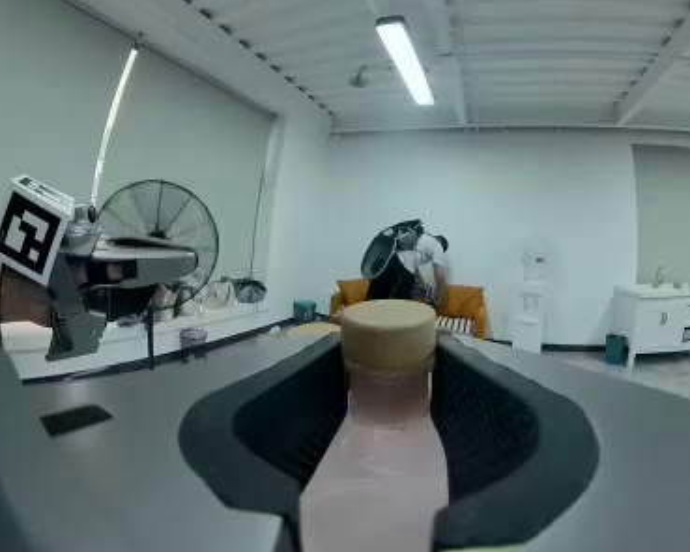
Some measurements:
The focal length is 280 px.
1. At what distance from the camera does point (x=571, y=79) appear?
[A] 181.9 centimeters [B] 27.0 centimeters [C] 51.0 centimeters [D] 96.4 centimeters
[A]
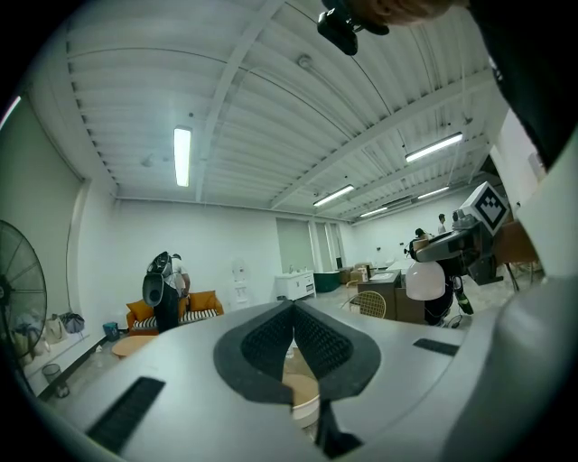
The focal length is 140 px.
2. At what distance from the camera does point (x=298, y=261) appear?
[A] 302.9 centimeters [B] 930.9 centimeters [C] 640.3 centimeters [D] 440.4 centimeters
[D]
